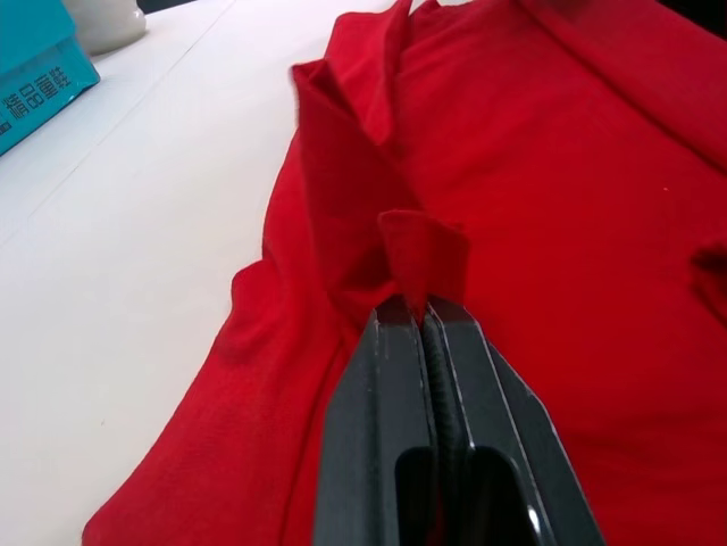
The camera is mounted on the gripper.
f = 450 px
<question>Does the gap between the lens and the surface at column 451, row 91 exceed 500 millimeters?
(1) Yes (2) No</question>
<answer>2</answer>
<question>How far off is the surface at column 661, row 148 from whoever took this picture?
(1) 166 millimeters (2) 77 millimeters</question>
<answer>1</answer>
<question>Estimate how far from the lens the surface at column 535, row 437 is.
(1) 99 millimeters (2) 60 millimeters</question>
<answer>2</answer>
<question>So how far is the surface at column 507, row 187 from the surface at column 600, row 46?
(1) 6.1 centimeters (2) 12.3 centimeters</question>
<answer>2</answer>
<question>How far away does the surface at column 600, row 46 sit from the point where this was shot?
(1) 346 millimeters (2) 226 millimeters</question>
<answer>2</answer>
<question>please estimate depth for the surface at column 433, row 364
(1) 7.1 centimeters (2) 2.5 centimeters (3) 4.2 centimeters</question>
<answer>1</answer>
